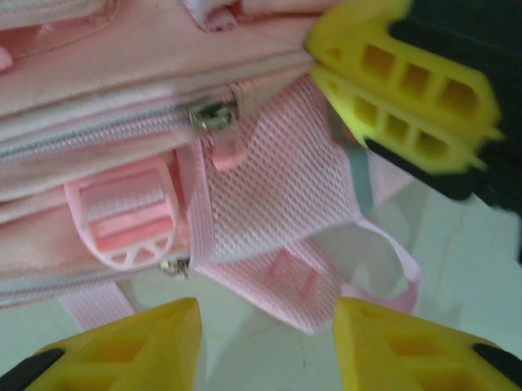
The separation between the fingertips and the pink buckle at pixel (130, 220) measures 5.1 centimeters.
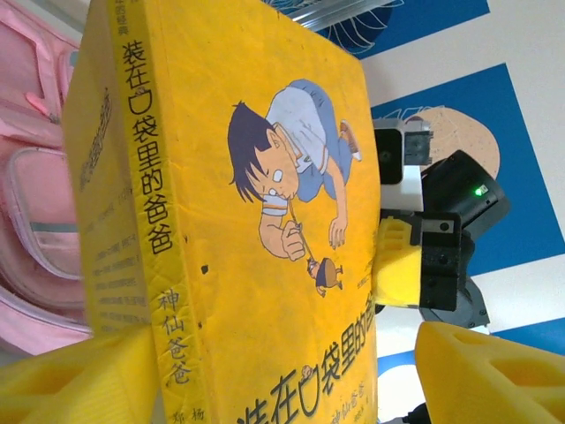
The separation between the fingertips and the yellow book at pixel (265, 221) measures 3.9 centimeters.
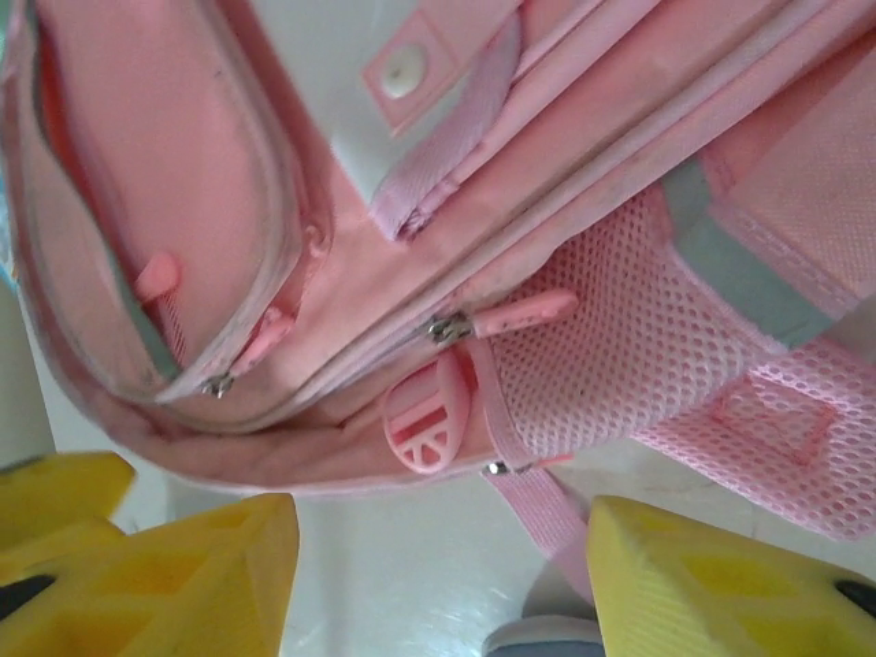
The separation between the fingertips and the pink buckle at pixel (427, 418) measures 8.1 centimeters.
